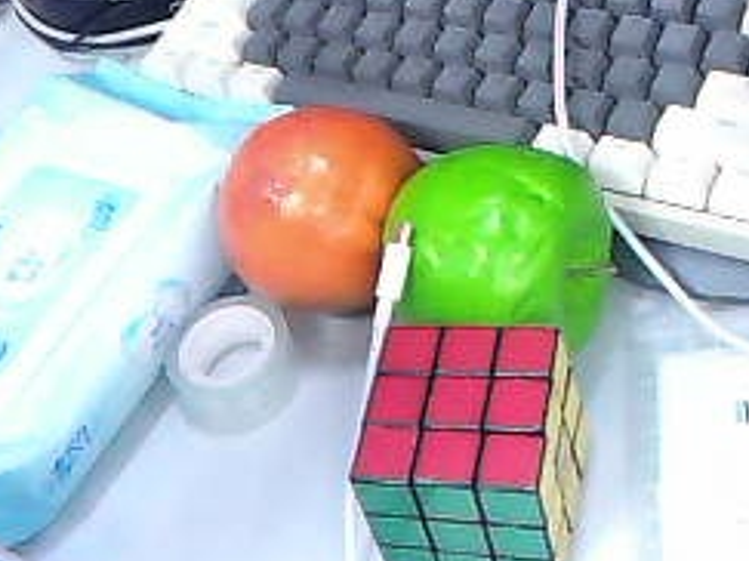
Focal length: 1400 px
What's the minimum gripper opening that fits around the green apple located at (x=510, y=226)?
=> My estimate is 7.7 centimeters.
